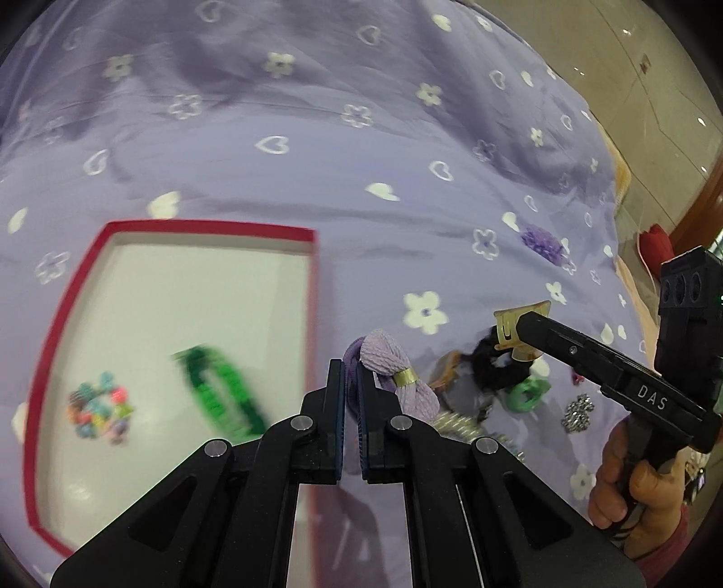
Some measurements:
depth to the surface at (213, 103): 27.4 cm
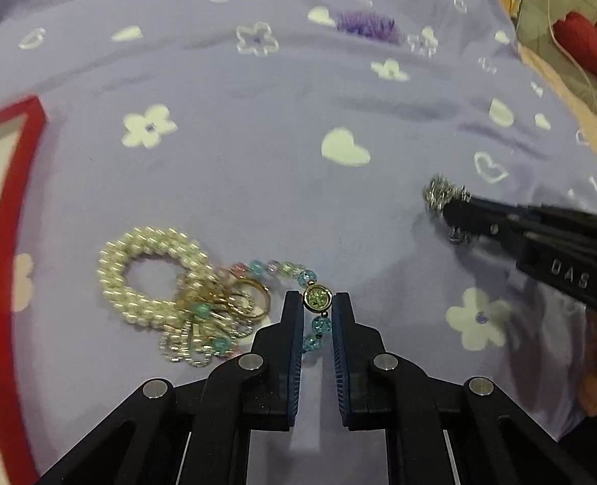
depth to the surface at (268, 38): 26.7 cm
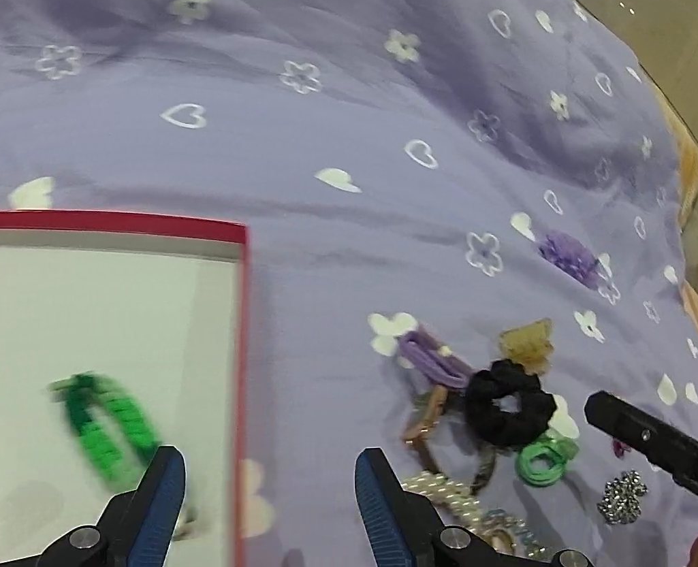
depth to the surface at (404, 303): 29.1 cm
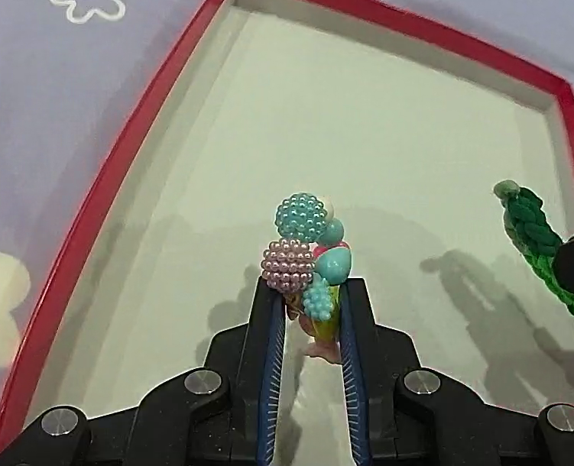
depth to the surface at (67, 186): 16.1 cm
